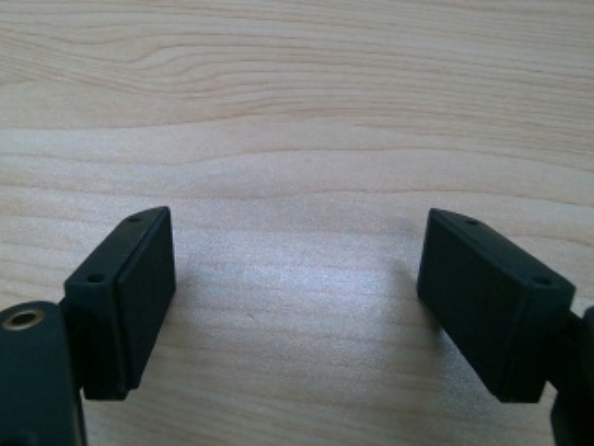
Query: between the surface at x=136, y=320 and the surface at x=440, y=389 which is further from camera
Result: The surface at x=440, y=389.
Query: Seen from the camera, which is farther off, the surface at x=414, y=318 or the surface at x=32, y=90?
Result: The surface at x=32, y=90.
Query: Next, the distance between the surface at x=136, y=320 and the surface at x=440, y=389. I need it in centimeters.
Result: 7.2 cm.
